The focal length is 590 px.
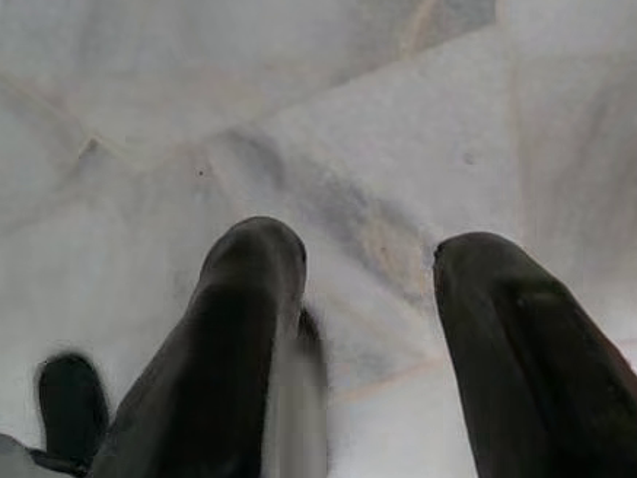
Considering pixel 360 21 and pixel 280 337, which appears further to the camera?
pixel 360 21

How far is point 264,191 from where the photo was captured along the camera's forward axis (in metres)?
0.654

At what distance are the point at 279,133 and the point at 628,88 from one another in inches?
15.45

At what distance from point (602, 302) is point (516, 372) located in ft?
2.099

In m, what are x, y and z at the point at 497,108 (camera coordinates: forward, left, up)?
(0.634, -0.198, 0.145)

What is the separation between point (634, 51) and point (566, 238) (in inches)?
8.75

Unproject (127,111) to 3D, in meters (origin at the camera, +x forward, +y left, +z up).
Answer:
(0.667, 0.216, 0.145)

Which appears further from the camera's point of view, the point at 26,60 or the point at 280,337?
the point at 26,60

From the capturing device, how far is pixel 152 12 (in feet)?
2.180

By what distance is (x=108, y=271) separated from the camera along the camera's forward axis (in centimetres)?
66.9

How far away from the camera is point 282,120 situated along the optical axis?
65.2 cm

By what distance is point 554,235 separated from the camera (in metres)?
0.632

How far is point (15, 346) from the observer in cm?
67.8

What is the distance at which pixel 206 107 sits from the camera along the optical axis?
659 mm

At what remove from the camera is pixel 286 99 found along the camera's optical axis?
25.65 inches

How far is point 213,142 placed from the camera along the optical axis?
658 mm

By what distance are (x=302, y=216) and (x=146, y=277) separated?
187 millimetres

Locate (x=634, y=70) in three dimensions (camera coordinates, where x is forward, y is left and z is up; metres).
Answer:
(0.625, -0.351, 0.187)

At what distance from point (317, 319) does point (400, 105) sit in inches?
9.99

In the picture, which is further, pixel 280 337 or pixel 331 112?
pixel 331 112

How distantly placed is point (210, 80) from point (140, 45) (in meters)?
0.091
